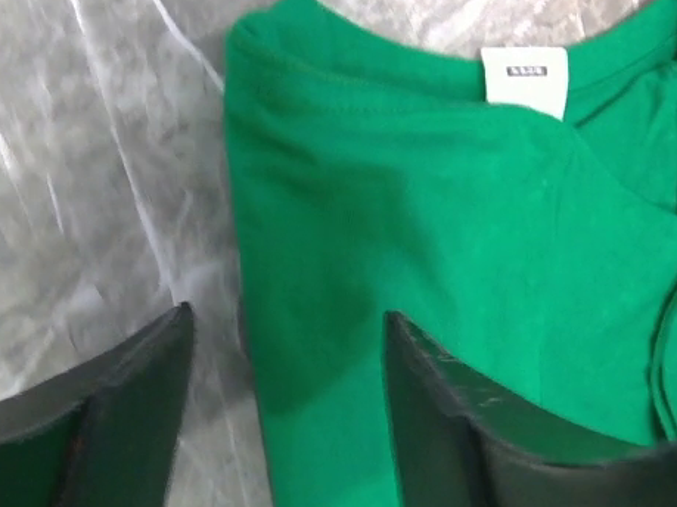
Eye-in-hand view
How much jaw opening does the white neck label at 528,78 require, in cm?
Something like 1.9 cm.
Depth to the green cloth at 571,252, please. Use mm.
I'd estimate 209 mm.
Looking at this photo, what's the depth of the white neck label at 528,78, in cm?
18.4 cm, roughly.
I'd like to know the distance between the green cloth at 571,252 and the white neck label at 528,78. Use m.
About 0.066 m.
